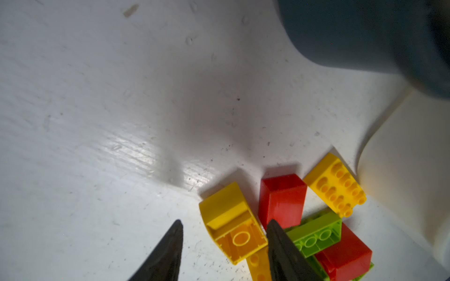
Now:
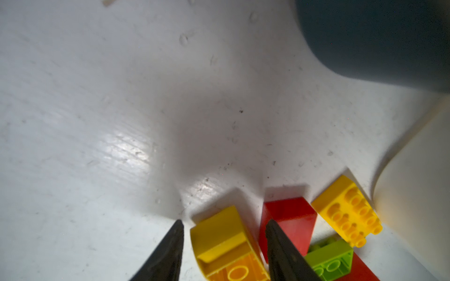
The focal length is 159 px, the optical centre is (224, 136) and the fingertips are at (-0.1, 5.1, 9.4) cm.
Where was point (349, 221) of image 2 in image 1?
[336, 193]
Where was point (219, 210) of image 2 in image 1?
[223, 187]
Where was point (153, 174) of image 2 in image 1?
[166, 156]
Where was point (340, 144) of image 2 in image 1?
[325, 126]
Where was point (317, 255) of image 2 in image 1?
[310, 226]
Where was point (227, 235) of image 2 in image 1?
[230, 205]
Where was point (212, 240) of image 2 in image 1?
[218, 210]
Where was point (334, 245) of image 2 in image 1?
[325, 217]
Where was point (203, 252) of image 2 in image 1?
[211, 220]
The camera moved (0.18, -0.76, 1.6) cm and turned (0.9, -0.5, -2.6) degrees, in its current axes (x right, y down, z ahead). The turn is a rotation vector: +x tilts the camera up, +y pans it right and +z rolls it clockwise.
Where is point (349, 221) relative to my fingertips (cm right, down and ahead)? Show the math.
Match in image 1: (336, 193)
Lens distortion: small
Corrected for the turn = (336, 193) rotated by (-0.9, 0.5, 2.6) degrees = (336, 201)
Shift in y = 201 - 221 = -20 px
Pixels from centre = 201 - 136 = 65 px
Depth = (focal length · move down - pixels from centre · move ahead) / shift = (159 · (-0.76) - 65 · 1.6) / (-20) = (-120.84 - 104) / (-20) = -224.84 / (-20) = 11.2 cm
Right of the camera ≈ 8.9 cm
Down from the camera ≈ 5.6 cm
Offset = (right, down, depth) - fingertips = (8.9, 5.6, 11.2) - (-0.1, 5.1, 9.4) = (9.0, 0.5, 1.8) cm
Would the fingertips close on that exact spot? no
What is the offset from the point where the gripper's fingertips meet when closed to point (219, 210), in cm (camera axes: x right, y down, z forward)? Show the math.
Match in image 1: (223, 187)
Lens distortion: small
Corrected for the turn = (223, 187) rotated by (-0.9, 0.5, 2.6) degrees = (222, 190)
Shift in y = 190 - 210 = -20 px
Pixels from centre = 190 - 136 = 54 px
Depth = (focal length · move down - pixels from centre · move ahead) / shift = (159 · (-0.76) - 54 · 1.6) / (-20) = (-120.84 - 86.4) / (-20) = -207.24 / (-20) = 10.4 cm
Right of the camera ≈ -0.3 cm
Down from the camera ≈ 4.5 cm
Offset = (right, down, depth) - fingertips = (-0.3, 4.5, 10.4) - (-0.1, 5.1, 9.4) = (-0.2, -0.6, 1.0) cm
Would the fingertips close on that exact spot? maybe
